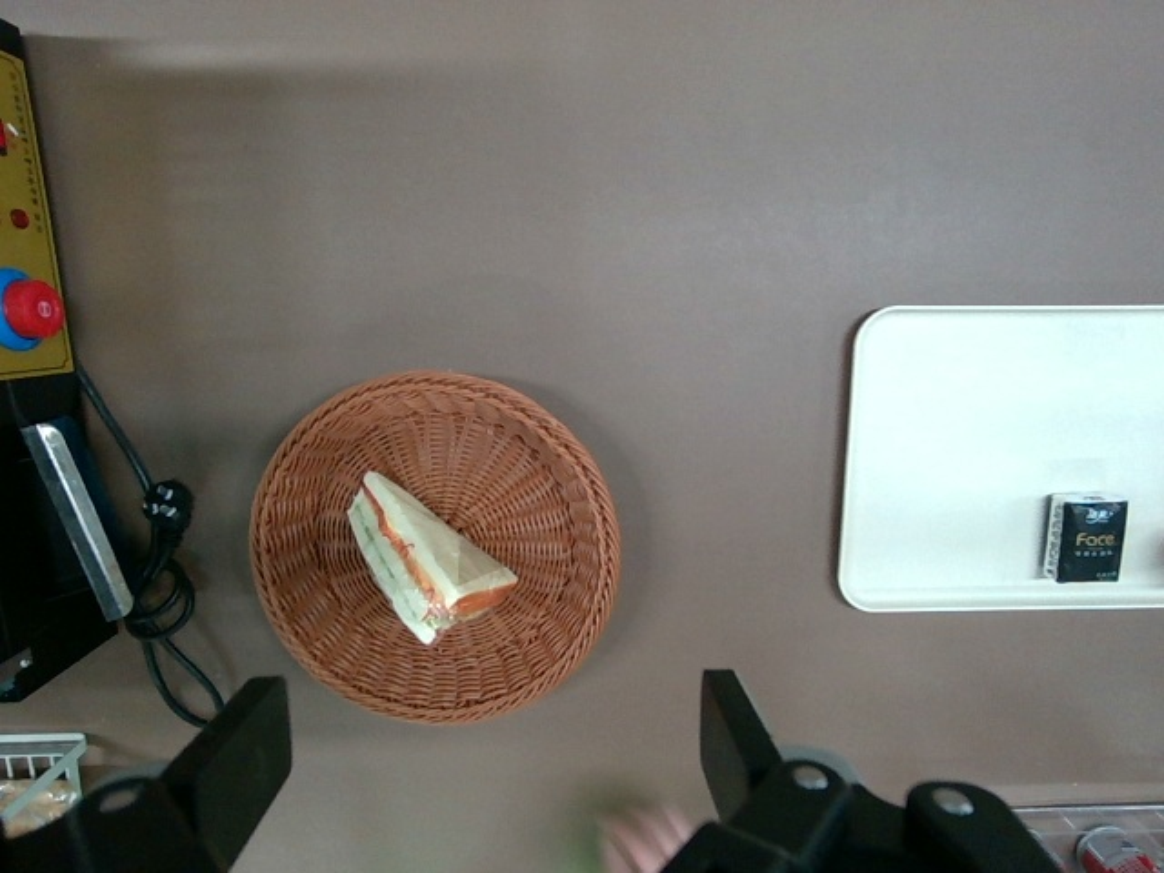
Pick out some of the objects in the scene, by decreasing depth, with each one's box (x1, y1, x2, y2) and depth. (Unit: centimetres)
white tray: [1013, 804, 1164, 869], 66.2 cm
white plastic basket: [0, 733, 87, 826], 63.1 cm
white tray: [838, 306, 1164, 611], 59.9 cm
small black box: [1044, 493, 1128, 582], 59.3 cm
brown wicker basket: [251, 371, 620, 722], 59.2 cm
sandwich: [347, 471, 517, 646], 50.6 cm

